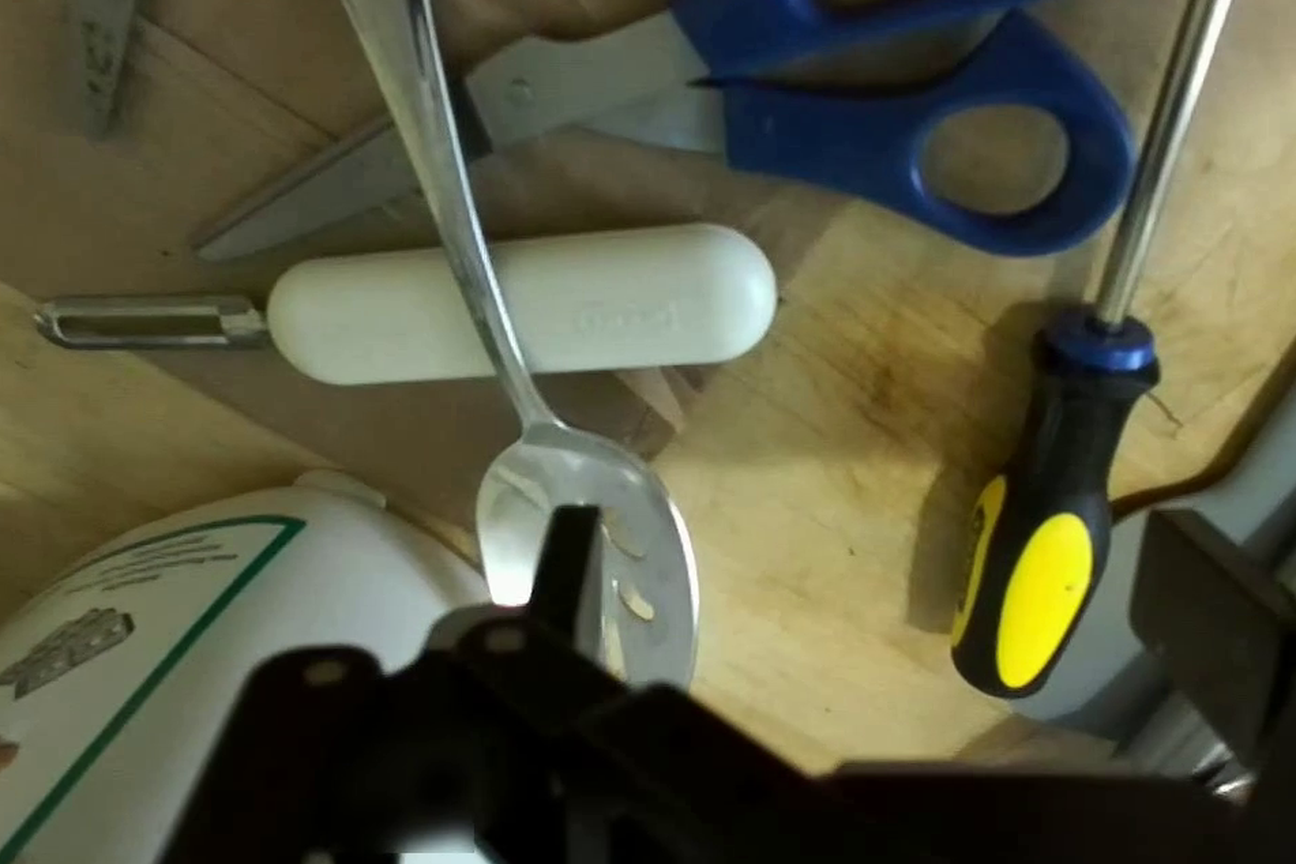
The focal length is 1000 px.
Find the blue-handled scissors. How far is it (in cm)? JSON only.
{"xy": [653, 81], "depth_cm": 18.3}
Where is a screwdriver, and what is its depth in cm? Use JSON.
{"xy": [1041, 514], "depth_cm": 20.7}
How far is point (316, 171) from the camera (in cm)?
20.9
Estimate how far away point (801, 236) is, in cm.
20.4
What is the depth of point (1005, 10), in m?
0.166
